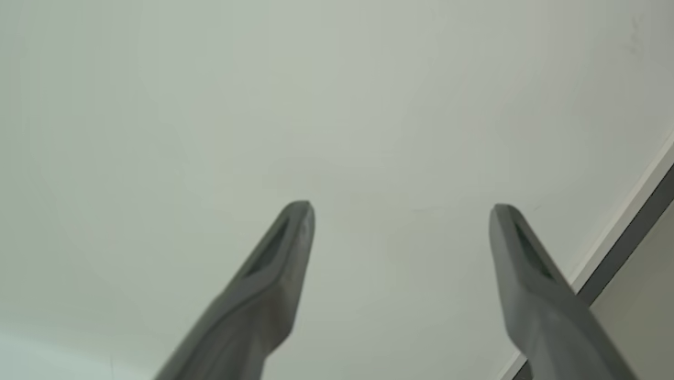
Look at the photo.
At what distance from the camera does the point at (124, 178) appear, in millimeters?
772 millimeters.
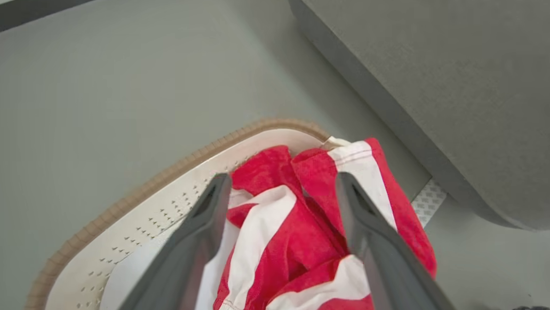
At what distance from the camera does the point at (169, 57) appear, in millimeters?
439 millimeters.
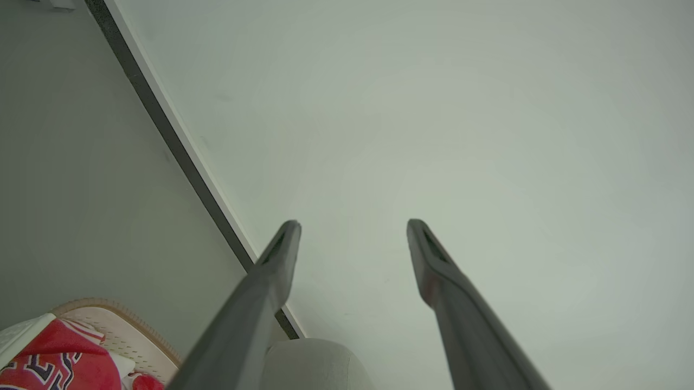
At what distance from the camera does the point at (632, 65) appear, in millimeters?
501 millimeters.
